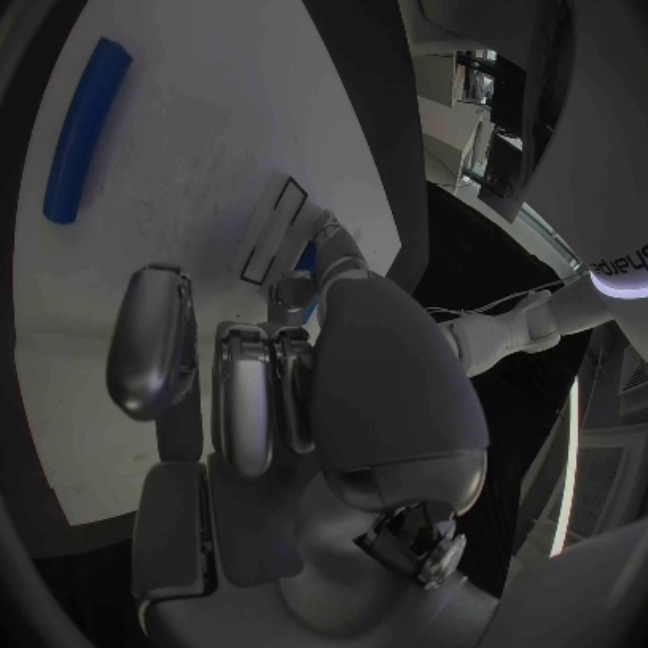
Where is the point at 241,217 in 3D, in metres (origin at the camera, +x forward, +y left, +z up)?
(0.108, 0.046, 0.047)

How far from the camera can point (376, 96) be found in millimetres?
129

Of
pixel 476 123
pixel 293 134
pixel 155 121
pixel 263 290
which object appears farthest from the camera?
pixel 476 123

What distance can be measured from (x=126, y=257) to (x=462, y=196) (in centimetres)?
179.7

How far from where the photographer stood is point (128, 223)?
0.064 meters

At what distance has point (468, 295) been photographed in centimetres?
110.6

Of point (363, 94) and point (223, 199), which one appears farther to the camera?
point (363, 94)

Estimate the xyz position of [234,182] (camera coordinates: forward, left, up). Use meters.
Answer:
(0.094, 0.045, 0.057)

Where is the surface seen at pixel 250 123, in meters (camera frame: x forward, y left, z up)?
(0.082, 0.035, 0.077)

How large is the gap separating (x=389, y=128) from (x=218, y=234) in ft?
0.552

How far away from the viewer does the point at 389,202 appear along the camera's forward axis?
22.9 centimetres

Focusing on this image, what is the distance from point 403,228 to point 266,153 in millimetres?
263

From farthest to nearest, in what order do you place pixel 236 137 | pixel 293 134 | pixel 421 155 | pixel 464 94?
pixel 464 94 > pixel 421 155 > pixel 293 134 > pixel 236 137

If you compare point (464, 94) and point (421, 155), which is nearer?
point (421, 155)

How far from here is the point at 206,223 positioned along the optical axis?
94 mm

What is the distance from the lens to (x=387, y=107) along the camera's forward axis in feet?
0.474

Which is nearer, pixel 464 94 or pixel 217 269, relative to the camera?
pixel 217 269

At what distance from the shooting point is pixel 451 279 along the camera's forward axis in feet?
3.819

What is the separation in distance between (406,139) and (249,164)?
19.1 centimetres

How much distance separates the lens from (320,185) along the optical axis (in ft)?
0.454

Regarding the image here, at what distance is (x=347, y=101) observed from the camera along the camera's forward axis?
11.4cm

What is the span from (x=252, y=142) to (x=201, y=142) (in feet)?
0.088

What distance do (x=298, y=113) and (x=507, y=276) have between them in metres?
1.419
